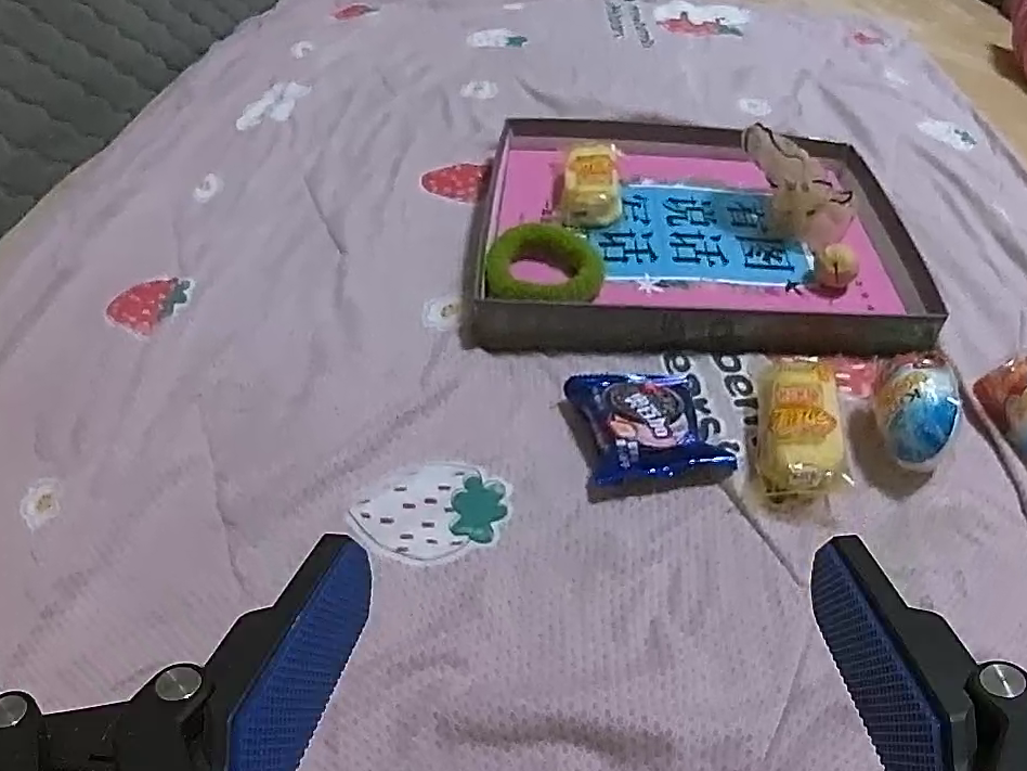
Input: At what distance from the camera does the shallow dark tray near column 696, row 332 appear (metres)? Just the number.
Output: 0.397
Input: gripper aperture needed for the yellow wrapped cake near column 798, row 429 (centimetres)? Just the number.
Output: 4.5
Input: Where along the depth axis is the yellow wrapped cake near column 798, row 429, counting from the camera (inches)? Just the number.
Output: 12.7
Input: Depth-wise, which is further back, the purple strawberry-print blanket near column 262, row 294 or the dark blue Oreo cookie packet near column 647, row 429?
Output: purple strawberry-print blanket
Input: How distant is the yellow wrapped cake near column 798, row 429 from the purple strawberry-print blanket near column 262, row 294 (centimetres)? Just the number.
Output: 33.6
